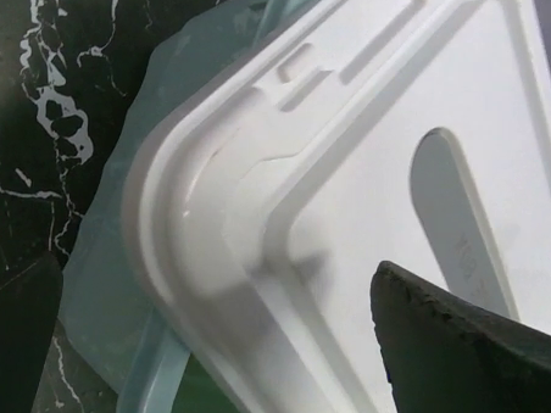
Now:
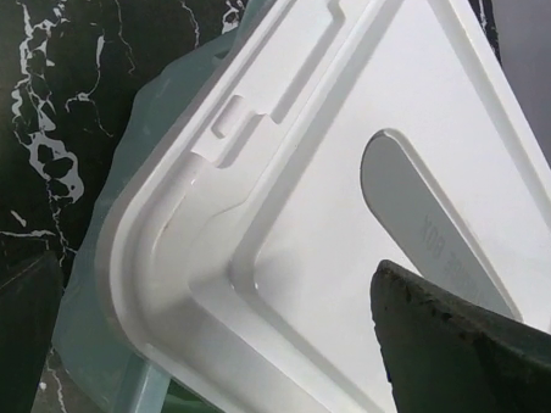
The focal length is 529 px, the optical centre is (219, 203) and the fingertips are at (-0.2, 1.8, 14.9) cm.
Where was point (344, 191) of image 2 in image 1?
[391, 181]
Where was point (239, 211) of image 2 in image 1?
[288, 165]
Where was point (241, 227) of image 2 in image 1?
[287, 186]
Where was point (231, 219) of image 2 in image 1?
[278, 171]
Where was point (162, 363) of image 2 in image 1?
[187, 338]
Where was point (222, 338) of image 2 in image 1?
[253, 313]
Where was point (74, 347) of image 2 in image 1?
[79, 315]
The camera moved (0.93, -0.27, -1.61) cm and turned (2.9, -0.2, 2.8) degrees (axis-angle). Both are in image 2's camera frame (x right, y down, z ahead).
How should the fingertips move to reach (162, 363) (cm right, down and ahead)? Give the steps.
Same point in image 1: (187, 338)
Lens distortion: small
Without the rotation = (187, 338) rotated by (-2.9, 0.2, -2.8) degrees = (196, 368)
Shift in x = 196 - 162 = 34 px
Pixels from centre = 196 - 219 = -23 px
Depth = (focal length · move right - pixels from centre · move ahead) / shift = (529 · 0.93 - (-23) · (-1.61)) / 34 = (491.97 - 37.03) / 34 = 454.94 / 34 = 13.4 cm
Right of the camera = (x - centre x) · depth / focal length = (162 - 219) · 13.4 / 529 = -1.4 cm
Down from the camera = (y - centre y) · depth / focal length = (363 - 203) · 13.4 / 529 = 4.1 cm
Offset = (right, down, depth) - fingertips = (-1.4, 4.1, 13.4) - (-0.2, 1.8, 14.9) = (-1.2, 2.3, -1.5) cm
Would closing now pinch that exact spot? maybe
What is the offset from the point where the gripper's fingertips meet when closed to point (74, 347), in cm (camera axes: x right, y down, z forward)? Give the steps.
Same point in image 1: (79, 315)
Lens distortion: small, but the point shifts too little to triangulate reliably
Depth by eye ≈ 27.7 cm
Right of the camera = (x - centre x) · depth / focal length = (74 - 219) · 27.7 / 529 = -7.6 cm
Down from the camera = (y - centre y) · depth / focal length = (347 - 203) · 27.7 / 529 = 7.5 cm
Offset = (right, down, depth) - fingertips = (-7.6, 7.5, 27.7) - (-0.2, 1.8, 14.9) = (-7.4, 5.7, 12.8) cm
Would closing now pinch that exact spot? no
